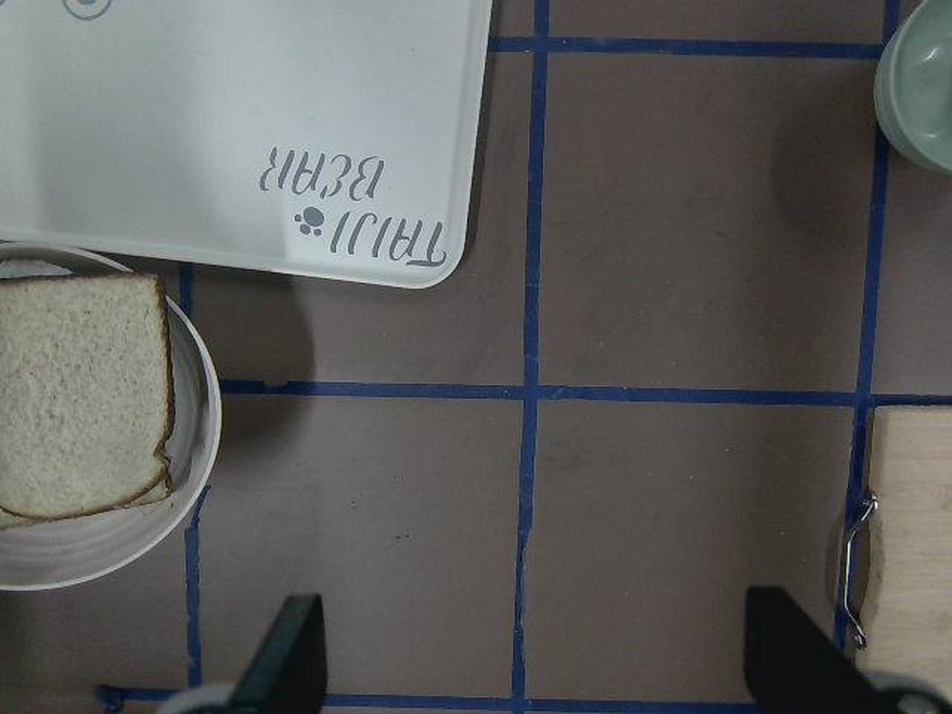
How far must the arm move sideways so the gripper is aligned with the plate at [57, 554]?
A) right by 0.30 meters
B) left by 0.30 meters
Answer: B
Along the gripper's pointing direction, how far is the fingertip plane from the plate at [57, 554]?
A) 0.63 meters
B) 1.34 meters
C) 0.30 meters
Answer: C
